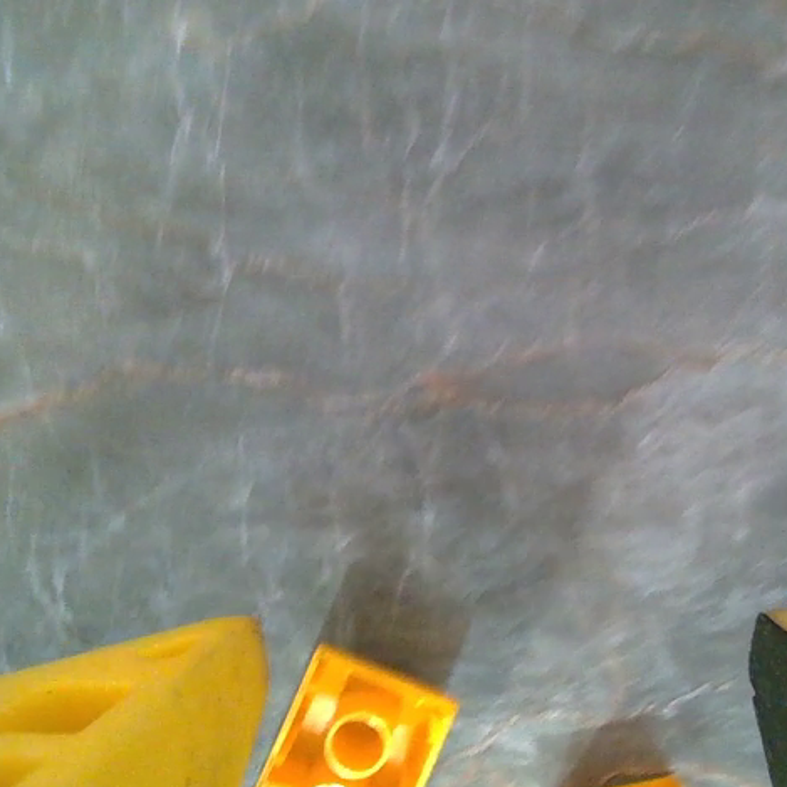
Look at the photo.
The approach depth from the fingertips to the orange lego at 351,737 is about 0.023 m.
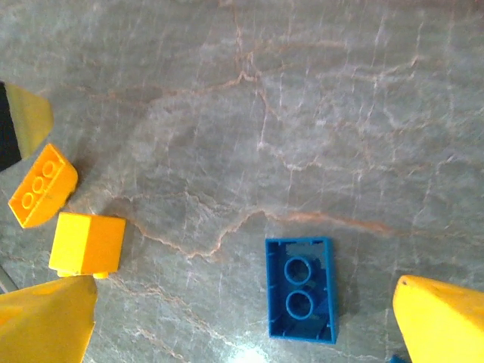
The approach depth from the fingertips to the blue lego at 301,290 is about 0.037 m.
